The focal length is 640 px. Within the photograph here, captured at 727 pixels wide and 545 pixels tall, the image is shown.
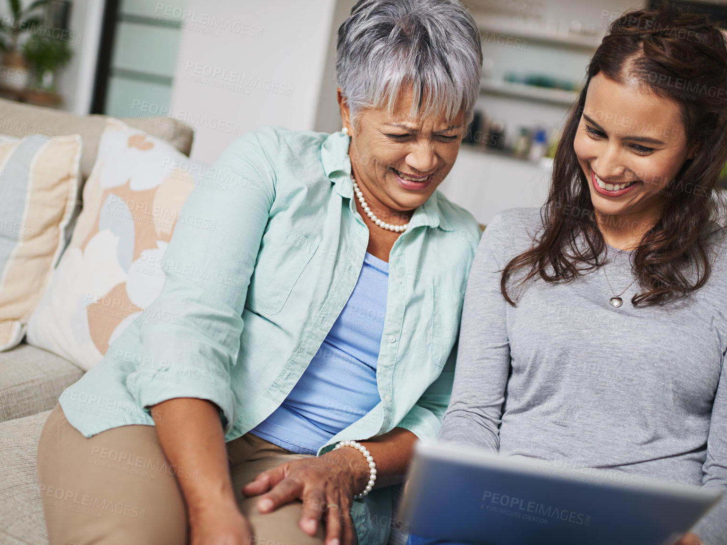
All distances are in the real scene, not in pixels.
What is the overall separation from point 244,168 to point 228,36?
3.26 meters

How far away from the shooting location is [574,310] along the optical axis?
1100 mm

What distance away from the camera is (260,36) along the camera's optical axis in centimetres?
397

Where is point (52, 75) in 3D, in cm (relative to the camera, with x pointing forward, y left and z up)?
(517, 249, 158)

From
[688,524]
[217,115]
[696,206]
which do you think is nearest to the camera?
[688,524]

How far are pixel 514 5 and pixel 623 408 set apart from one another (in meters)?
4.92

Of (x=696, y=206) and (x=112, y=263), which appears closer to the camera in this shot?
(x=696, y=206)

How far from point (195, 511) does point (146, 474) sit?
9cm

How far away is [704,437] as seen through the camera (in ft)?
3.42

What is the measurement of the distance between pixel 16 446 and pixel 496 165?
424cm

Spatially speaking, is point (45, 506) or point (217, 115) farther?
point (217, 115)

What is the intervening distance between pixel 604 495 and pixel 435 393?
0.59 metres

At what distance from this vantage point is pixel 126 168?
1539 millimetres

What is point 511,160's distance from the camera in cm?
492

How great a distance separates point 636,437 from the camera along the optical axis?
40.5 inches

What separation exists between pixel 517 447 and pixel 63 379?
1.00 m

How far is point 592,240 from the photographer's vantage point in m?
1.18

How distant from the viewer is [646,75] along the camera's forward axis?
1.01 m

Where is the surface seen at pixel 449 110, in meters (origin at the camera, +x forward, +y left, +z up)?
(1.17, -0.16, 0.30)

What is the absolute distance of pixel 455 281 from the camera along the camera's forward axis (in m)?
1.28

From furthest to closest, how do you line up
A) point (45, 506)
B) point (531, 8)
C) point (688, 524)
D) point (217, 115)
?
point (531, 8), point (217, 115), point (45, 506), point (688, 524)

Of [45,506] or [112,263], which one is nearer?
[45,506]

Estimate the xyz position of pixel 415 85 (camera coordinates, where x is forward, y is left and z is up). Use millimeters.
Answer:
(1143, -93, 335)
